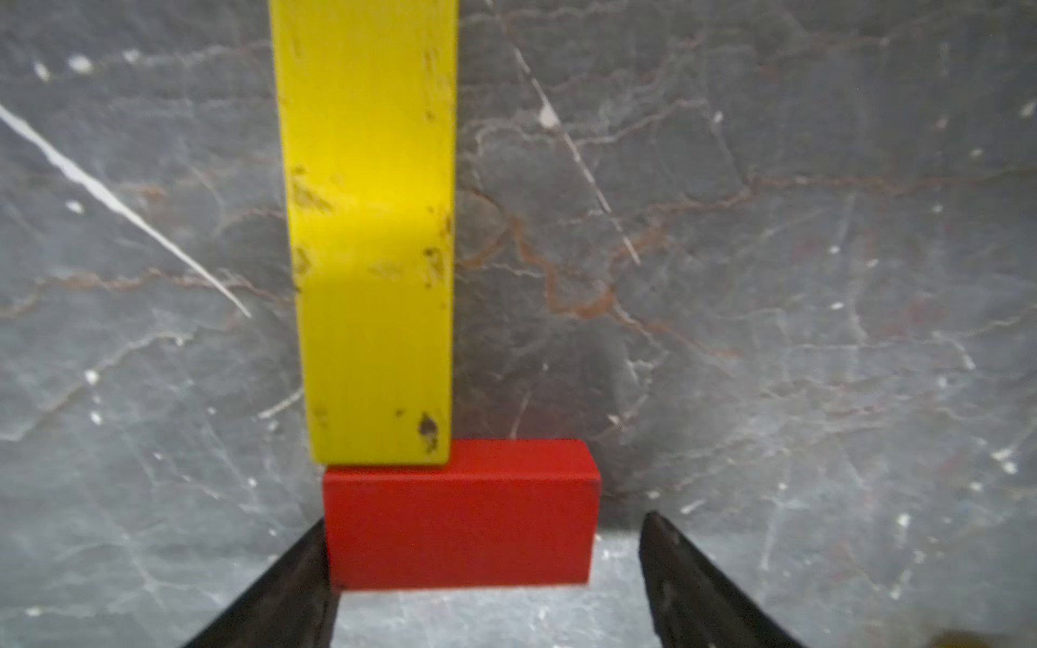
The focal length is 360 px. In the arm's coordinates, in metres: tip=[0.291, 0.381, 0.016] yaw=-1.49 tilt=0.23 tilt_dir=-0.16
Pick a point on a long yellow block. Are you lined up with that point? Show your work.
Long yellow block: pixel (370, 224)
Spot straight below the gripper: (504, 531)
Gap right in the image ≈ -0.024 m
Gap up in the image ≈ 0.072 m
Image right, in the arm's axes = (cos(yaw), sin(yaw)) = (cos(-1.49), sin(-1.49)) = (0.081, -0.997)
Image up, in the arm's axes = (-sin(yaw), cos(yaw)) = (0.997, 0.081)
Move = gap right × image right + gap up × image up = -0.024 × (0.081, -0.997) + 0.072 × (0.997, 0.081) = (0.070, 0.030) m
Goal = tip + move = (0.291, 0.381) + (0.070, 0.030) = (0.361, 0.411) m
Distance to move = √(0.070² + 0.030²) = 0.076 m
Lined up (within 0.02 m)? 0.076 ≥ 0.02, so no
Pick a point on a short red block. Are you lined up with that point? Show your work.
Short red block: pixel (459, 516)
Spot straight below the gripper: (504, 531)
Gap right in the image ≈ -0.010 m
Gap up in the image ≈ 0.017 m
Image right, in the arm's axes = (cos(yaw), sin(yaw)) = (cos(-1.49), sin(-1.49)) = (0.081, -0.997)
Image up, in the arm's axes = (-sin(yaw), cos(yaw)) = (0.997, 0.081)
Move = gap right × image right + gap up × image up = -0.010 × (0.081, -0.997) + 0.017 × (0.997, 0.081) = (0.016, 0.011) m
Goal = tip + move = (0.291, 0.381) + (0.016, 0.011) = (0.307, 0.392) m
Distance to move = √(0.016² + 0.011²) = 0.019 m
Lined up (within 0.02 m)? 0.019 < 0.02, so yes
